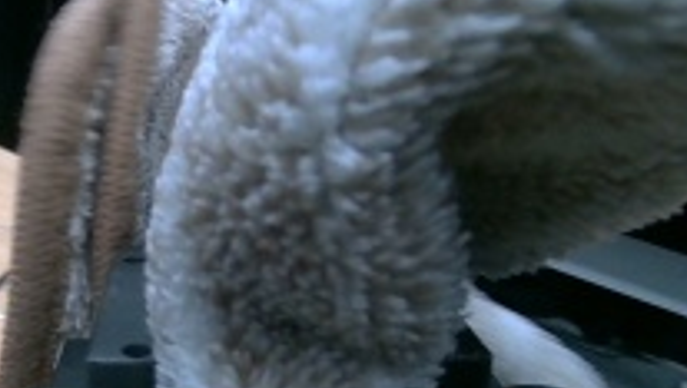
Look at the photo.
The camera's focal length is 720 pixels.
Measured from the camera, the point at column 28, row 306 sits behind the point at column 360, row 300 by 0.030 metres.
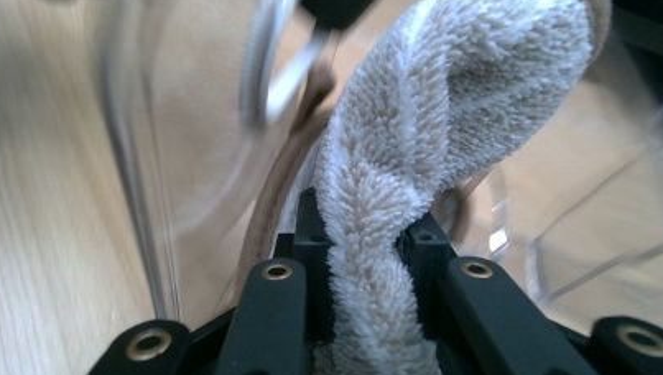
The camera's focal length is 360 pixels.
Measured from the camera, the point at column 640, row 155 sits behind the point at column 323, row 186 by 0.273 metres.
